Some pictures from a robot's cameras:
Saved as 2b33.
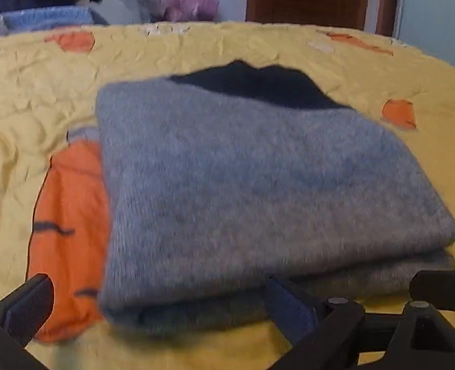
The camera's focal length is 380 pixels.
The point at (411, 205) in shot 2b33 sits 20.6 cm from the camera.
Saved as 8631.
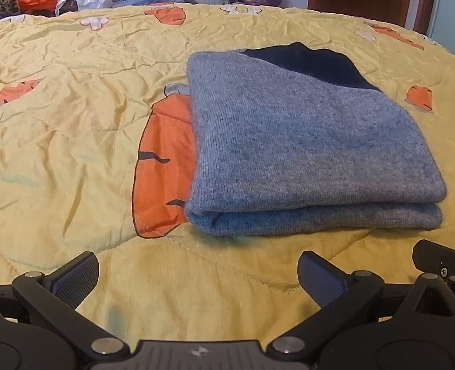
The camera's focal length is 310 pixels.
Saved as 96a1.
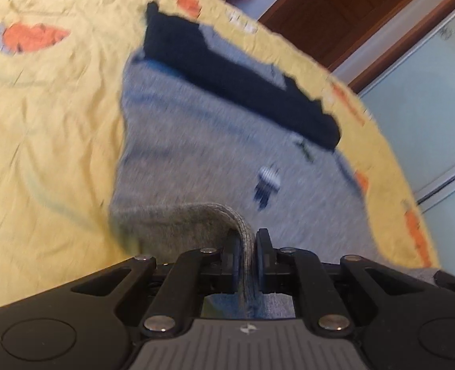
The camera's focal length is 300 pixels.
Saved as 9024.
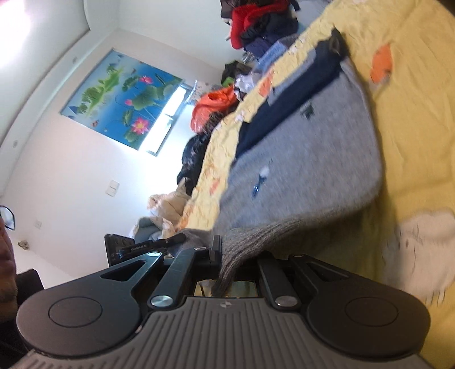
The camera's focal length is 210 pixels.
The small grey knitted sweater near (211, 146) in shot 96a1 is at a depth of 31.9 cm.
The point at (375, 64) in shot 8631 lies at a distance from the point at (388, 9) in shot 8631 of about 230.7 cm.
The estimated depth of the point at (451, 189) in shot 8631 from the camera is 24.5 cm.
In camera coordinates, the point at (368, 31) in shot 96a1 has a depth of 226.8 cm.
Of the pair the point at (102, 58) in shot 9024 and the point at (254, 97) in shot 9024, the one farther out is the point at (102, 58) in shot 9024.
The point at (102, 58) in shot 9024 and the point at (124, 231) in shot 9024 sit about 247.6 cm from each other.
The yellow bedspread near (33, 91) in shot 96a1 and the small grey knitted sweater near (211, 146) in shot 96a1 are 19.3 cm apart.
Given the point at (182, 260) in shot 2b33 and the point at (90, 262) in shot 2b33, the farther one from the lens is the point at (90, 262) in shot 2b33.
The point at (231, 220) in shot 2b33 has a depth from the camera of 17.6 cm.
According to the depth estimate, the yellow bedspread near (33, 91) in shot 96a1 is 20.7 cm from the camera.
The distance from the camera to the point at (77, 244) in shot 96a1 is 18.2 cm.
